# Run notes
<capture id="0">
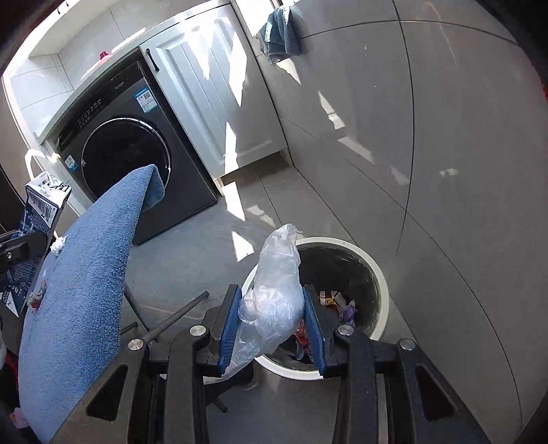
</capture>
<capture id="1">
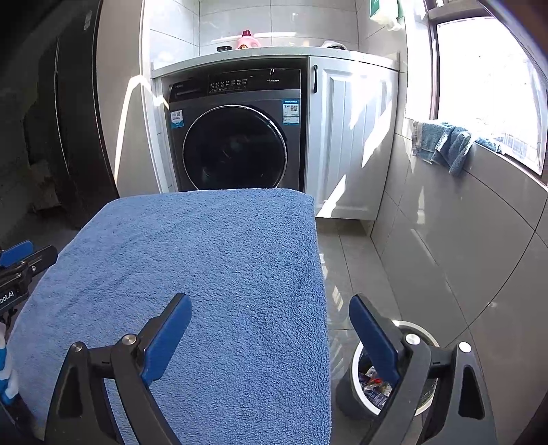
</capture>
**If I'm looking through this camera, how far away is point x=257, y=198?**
18.6 inches

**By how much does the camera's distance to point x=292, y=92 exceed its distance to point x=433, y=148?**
8.4 inches

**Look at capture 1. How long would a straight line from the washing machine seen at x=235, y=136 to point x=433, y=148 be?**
30.1 inches

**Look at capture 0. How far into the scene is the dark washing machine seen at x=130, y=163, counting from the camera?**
29.7 inches

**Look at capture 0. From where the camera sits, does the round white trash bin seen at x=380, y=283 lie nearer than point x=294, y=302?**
No

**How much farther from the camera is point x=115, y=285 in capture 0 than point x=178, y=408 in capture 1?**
2.6 inches

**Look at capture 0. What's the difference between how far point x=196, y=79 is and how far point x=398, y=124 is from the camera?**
16.4 inches

